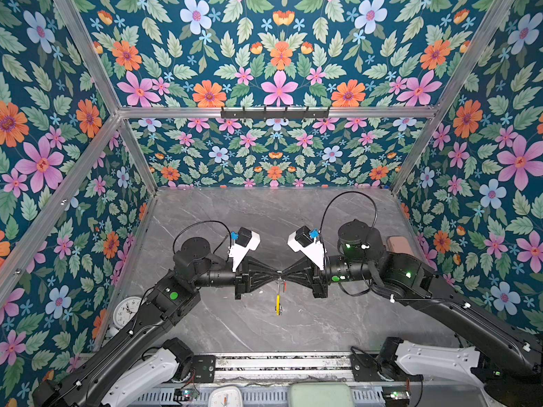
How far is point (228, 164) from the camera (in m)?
1.164
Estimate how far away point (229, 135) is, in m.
1.050
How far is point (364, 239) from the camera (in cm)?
44.3
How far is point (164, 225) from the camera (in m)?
1.098
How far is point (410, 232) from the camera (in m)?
1.134
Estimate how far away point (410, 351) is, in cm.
61.4
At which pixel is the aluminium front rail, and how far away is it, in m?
(337, 360), 0.772 m
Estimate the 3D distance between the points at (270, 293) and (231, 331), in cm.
18.0
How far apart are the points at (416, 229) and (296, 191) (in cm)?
55.2
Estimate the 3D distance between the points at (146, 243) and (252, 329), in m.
0.556
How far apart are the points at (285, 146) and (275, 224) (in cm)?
34.3
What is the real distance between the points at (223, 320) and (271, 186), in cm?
67.1
